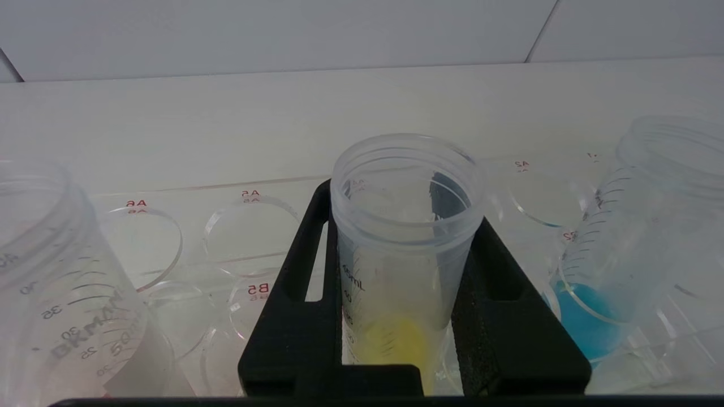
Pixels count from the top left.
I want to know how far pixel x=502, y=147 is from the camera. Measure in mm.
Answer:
318 millimeters.
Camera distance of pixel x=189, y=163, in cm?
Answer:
27.7 centimeters.
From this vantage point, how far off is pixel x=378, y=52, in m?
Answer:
0.370 meters.
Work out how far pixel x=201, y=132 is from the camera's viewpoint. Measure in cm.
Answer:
30.0 centimeters.
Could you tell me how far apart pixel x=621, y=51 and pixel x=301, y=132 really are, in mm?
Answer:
386 millimeters.
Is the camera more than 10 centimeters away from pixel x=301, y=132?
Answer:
Yes.
